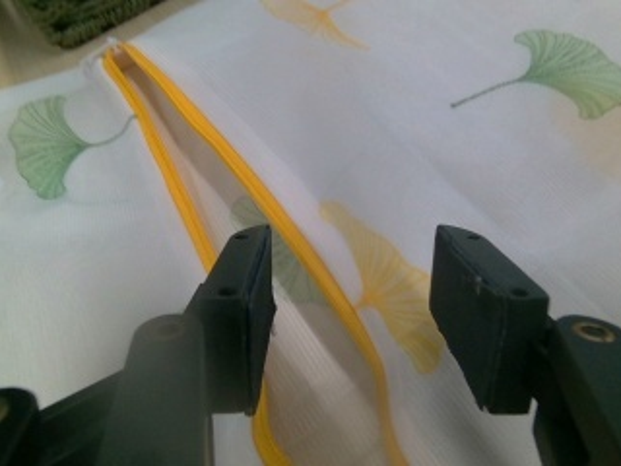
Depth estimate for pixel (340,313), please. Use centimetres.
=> 12.9 centimetres
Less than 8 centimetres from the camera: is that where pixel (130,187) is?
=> No
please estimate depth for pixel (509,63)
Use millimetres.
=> 175 millimetres
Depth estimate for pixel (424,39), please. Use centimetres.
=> 19.0 centimetres
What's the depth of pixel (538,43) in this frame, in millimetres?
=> 177 millimetres
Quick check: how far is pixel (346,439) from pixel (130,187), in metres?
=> 0.128 metres
